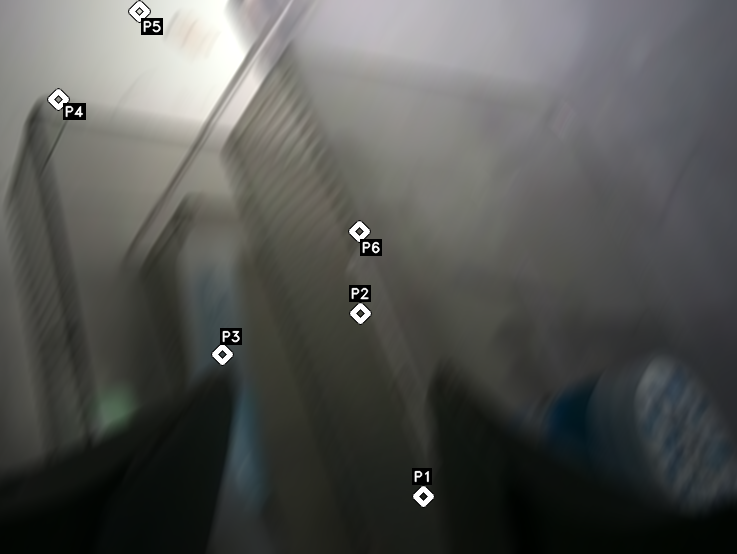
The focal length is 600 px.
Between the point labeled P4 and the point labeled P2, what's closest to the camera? point labeled P2
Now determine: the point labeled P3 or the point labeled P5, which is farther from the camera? point labeled P5
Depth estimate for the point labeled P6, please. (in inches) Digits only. 7.5
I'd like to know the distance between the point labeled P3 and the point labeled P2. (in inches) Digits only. 3.1
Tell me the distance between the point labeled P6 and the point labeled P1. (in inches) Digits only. 3.3
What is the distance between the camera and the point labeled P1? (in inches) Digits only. 6.9
